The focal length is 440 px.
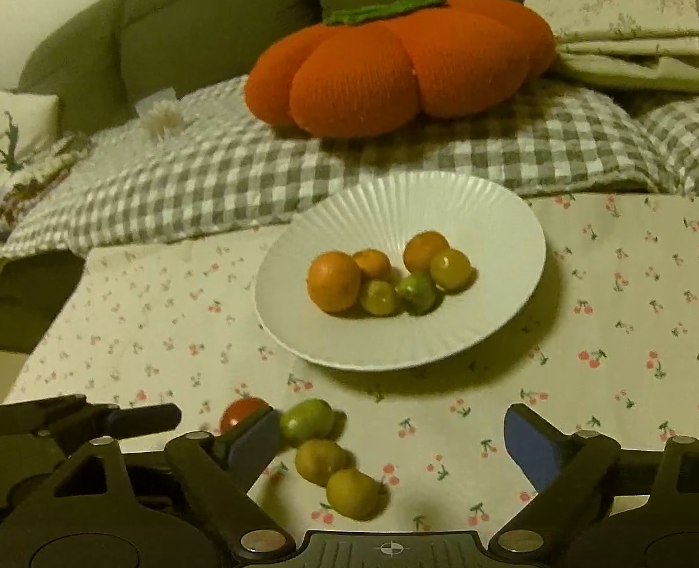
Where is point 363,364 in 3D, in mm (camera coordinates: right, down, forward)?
(8, 45, 244)

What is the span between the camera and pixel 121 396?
33.7 centimetres

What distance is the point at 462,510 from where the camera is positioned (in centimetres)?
19.8

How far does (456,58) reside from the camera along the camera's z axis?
350 mm

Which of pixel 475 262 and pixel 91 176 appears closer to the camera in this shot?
pixel 475 262

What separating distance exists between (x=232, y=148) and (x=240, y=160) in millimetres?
33

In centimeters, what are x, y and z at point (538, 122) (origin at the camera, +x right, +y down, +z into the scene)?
(18.4, -16.4, 38.9)

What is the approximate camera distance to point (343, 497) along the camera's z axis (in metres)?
0.205

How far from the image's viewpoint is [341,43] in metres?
0.390

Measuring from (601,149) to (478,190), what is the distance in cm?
13.4

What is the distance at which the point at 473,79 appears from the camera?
35.5 cm

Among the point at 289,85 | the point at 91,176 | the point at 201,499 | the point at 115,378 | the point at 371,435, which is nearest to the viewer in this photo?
the point at 201,499

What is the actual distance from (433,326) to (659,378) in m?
0.149

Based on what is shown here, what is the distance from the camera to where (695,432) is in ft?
0.587

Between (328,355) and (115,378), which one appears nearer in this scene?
(328,355)

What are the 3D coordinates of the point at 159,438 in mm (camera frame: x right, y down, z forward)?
(-142, 110, 288)

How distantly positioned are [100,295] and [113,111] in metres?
0.809

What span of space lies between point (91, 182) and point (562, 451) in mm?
749

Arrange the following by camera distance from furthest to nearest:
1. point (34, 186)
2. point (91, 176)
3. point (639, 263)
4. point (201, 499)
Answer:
point (34, 186) → point (91, 176) → point (639, 263) → point (201, 499)

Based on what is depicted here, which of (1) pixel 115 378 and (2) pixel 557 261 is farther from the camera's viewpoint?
(1) pixel 115 378

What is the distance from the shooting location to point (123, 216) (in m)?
0.518

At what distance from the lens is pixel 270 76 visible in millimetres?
423

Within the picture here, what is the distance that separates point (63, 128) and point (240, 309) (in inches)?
43.94
